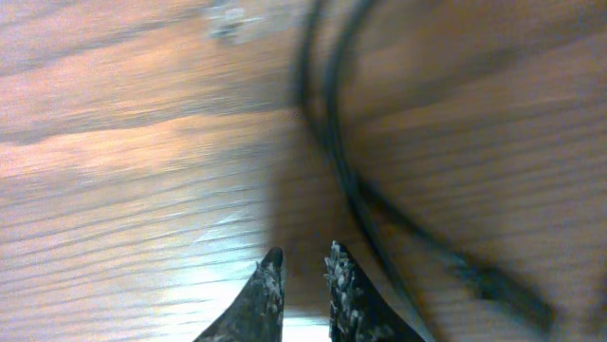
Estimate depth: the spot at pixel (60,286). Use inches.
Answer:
4.5
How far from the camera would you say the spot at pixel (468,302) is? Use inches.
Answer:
3.7
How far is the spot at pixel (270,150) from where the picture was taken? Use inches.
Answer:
3.9
